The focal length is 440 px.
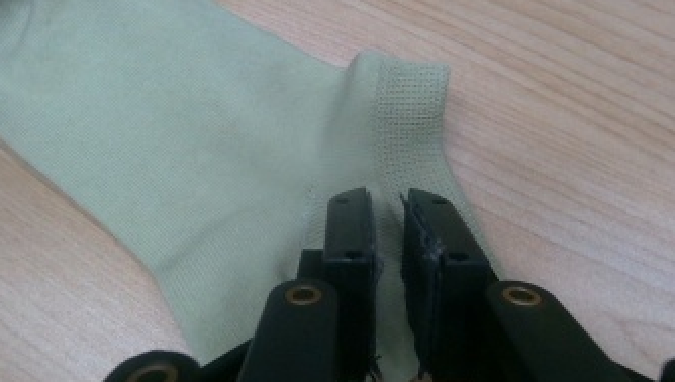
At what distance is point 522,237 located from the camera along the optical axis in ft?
0.371

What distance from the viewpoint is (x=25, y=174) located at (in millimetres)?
124

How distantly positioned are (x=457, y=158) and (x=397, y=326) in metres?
0.051

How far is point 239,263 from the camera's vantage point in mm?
94

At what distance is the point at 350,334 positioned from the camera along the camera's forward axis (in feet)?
0.241

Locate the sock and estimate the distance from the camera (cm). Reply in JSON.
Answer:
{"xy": [166, 118], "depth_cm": 11.3}

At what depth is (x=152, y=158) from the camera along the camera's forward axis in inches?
4.26

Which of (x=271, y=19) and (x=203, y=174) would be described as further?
(x=271, y=19)

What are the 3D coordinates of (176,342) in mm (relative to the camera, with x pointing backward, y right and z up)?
(-93, -34, -32)

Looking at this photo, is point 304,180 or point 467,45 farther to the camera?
point 467,45

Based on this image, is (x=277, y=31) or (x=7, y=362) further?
(x=277, y=31)

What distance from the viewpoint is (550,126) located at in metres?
0.125

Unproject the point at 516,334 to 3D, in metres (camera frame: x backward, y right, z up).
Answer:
(-0.060, 0.025, -0.020)

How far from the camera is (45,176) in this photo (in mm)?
115

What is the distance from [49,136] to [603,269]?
146 mm

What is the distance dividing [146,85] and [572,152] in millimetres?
118

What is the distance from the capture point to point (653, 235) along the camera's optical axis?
0.112m

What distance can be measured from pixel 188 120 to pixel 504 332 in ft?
0.290
